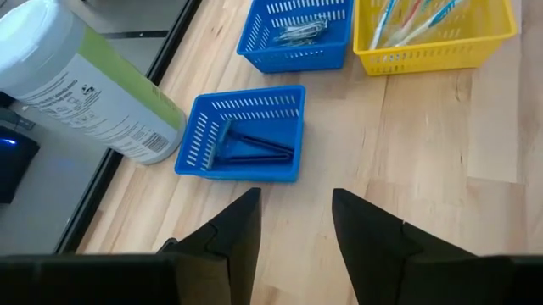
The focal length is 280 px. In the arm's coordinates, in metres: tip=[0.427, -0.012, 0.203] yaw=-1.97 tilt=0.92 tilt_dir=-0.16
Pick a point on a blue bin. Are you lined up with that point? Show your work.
Blue bin: at (260, 113)
Spot straight below the gripper: (345, 271)
Gap right in the image ≈ -0.083 m
Gap up in the image ≈ 0.199 m
Image right, in the arm's axes = (cos(yaw), sin(yaw)) = (cos(-1.97), sin(-1.97)) = (-0.389, -0.921)
Image up, in the arm's axes = (-sin(yaw), cos(yaw)) = (0.921, -0.389)
Move = gap right * image right + gap up * image up = -0.083 * (-0.389, -0.921) + 0.199 * (0.921, -0.389) = (0.216, -0.001) m
Goal = tip + move = (0.427, -0.012) + (0.216, -0.001) = (0.643, -0.013) m
Length of the move = sqrt(0.216^2 + (-0.001)^2) = 0.216 m
Lined up (within 0.02 m)? 0.216 >= 0.02, so no
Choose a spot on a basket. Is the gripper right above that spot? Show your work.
Basket: at (274, 13)
Spot straight below the gripper: (345, 271)
Gap right in the image ≈ -0.054 m
Gap up in the image ≈ 0.369 m
Image right, in the arm's axes = (cos(yaw), sin(yaw)) = (cos(-1.97), sin(-1.97)) = (-0.389, -0.921)
Image up, in the arm's axes = (-sin(yaw), cos(yaw)) = (0.921, -0.389)
Move = gap right * image right + gap up * image up = -0.054 * (-0.389, -0.921) + 0.369 * (0.921, -0.389) = (0.361, -0.094) m
Goal = tip + move = (0.427, -0.012) + (0.361, -0.094) = (0.788, -0.106) m
Length of the move = sqrt(0.361^2 + (-0.094)^2) = 0.373 m
Lined up (within 0.02 m)? 0.373 >= 0.02, so no
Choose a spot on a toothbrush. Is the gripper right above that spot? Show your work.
Toothbrush: at (439, 16)
Spot straight below the gripper: (345, 271)
Gap right in the image ≈ 0.151 m
Gap up in the image ≈ 0.265 m
Image right, in the arm's axes = (cos(yaw), sin(yaw)) = (cos(-1.97), sin(-1.97)) = (-0.389, -0.921)
Image up, in the arm's axes = (-sin(yaw), cos(yaw)) = (0.921, -0.389)
Move = gap right * image right + gap up * image up = 0.151 * (-0.389, -0.921) + 0.265 * (0.921, -0.389) = (0.185, -0.242) m
Goal = tip + move = (0.427, -0.012) + (0.185, -0.242) = (0.612, -0.254) m
Length of the move = sqrt(0.185^2 + (-0.242)^2) = 0.305 m
Lined up (within 0.02 m)? 0.305 >= 0.02, so no
